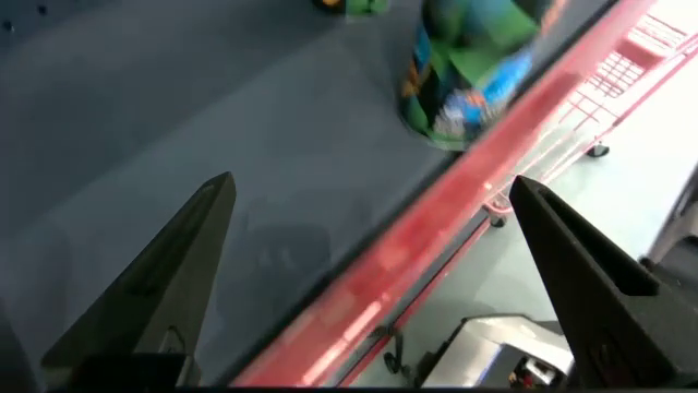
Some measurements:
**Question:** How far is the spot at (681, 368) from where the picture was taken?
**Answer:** 2.5 in

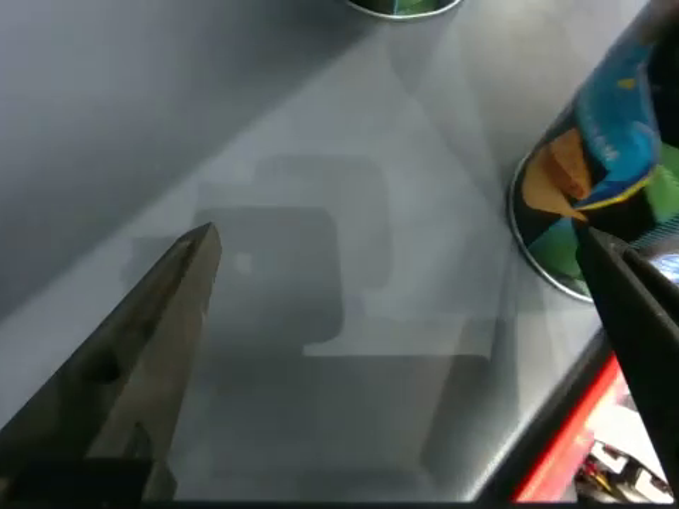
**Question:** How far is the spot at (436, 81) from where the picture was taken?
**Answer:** 7.4 in

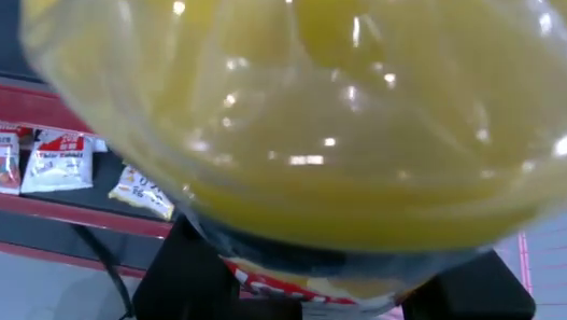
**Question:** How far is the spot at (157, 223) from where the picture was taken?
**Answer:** 26.5 in

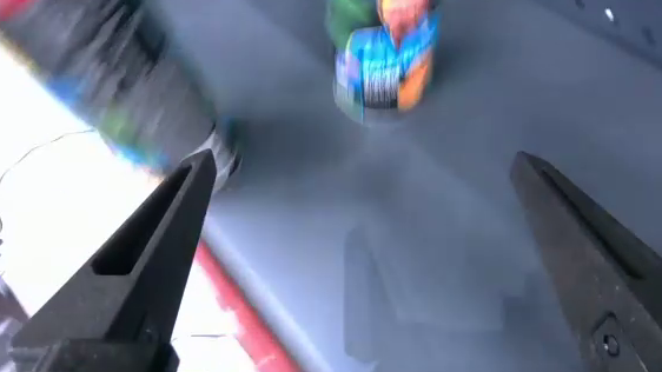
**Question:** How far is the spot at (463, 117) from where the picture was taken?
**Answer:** 9.8 in

